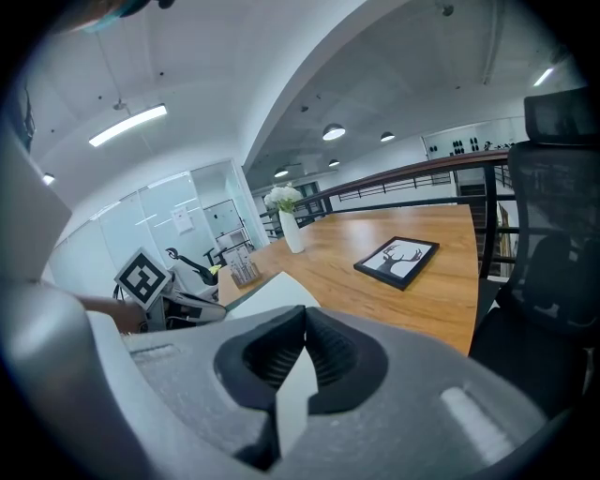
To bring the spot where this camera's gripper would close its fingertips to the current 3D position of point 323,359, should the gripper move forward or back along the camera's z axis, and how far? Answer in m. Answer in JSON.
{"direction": "back", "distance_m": 0.031}

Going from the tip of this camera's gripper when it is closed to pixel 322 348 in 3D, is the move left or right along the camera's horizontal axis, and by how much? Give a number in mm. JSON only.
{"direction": "right", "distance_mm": 20}

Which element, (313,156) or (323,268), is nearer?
(323,268)

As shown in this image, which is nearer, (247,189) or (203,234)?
(203,234)

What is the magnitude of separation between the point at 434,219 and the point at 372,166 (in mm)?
6338

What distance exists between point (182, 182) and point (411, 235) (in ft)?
11.719

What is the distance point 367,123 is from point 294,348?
5.942m

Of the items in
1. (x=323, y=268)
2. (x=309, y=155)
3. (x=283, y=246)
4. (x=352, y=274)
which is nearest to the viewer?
(x=352, y=274)

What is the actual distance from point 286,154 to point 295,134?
1151 mm

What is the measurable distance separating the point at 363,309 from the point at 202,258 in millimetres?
3203

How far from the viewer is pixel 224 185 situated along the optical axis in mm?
3221

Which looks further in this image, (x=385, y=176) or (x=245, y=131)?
(x=245, y=131)

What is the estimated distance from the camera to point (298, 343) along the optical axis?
89 millimetres

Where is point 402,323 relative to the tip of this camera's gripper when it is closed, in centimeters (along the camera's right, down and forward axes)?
(17.1, 9.1, 7.8)

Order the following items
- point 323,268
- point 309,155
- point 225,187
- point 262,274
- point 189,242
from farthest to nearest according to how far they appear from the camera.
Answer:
point 309,155, point 225,187, point 189,242, point 262,274, point 323,268

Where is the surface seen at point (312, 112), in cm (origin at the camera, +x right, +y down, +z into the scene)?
(25.1, -319.3, 297.0)

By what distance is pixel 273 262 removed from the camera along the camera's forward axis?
63.1cm

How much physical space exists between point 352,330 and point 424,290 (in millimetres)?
267

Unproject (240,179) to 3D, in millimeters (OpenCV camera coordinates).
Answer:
(-1371, -1261, 2851)

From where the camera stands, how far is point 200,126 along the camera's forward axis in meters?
2.146

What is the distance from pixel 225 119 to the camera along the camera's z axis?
244.4 centimetres

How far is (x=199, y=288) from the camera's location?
248.7 cm

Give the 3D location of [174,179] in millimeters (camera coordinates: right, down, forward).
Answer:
(-2597, -1164, 2186)

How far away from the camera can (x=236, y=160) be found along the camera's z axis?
2741 mm

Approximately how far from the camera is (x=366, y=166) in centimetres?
563.0

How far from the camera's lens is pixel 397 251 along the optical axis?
0.363m

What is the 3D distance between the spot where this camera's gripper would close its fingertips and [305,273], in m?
0.358
